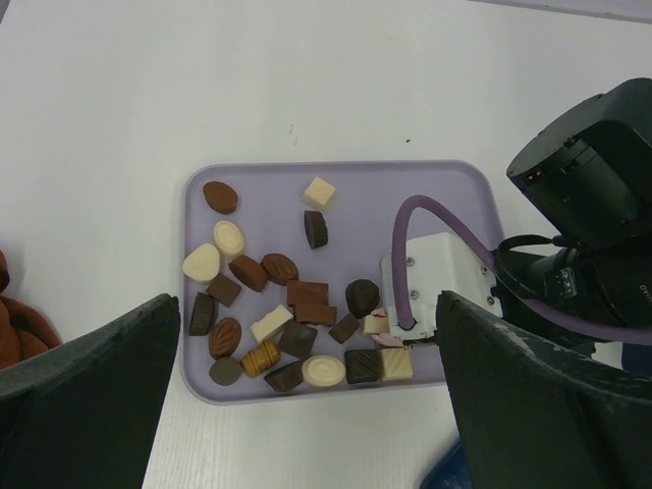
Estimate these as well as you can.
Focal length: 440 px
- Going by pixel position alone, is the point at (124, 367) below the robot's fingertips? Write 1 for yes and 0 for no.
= 1
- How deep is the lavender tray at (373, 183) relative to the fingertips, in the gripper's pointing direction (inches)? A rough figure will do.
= 10
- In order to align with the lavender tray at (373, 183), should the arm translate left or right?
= right
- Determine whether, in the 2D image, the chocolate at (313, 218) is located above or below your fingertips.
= above
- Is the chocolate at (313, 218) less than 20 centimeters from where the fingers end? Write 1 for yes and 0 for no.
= 0
